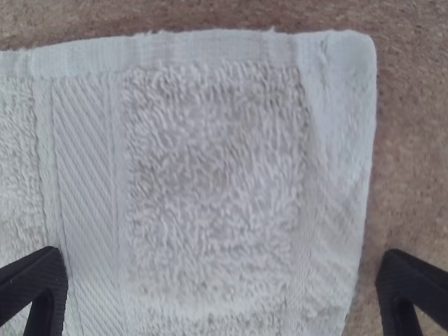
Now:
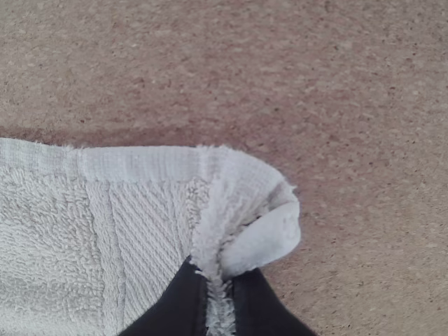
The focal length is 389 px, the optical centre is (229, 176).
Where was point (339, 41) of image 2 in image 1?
out of view
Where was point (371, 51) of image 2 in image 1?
out of view
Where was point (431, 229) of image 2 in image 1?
out of view
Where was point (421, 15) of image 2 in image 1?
out of view
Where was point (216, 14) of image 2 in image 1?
out of view
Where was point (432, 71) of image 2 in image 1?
out of view
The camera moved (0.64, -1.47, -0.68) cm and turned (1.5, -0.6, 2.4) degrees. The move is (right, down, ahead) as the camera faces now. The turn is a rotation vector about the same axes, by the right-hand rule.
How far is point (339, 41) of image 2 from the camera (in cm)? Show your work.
Same point in image 1: out of view, so can't triangulate
Estimated depth: about 8.4 cm
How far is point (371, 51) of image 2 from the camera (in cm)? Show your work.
Same point in image 1: out of view, so can't triangulate
Estimated depth: about 8.4 cm
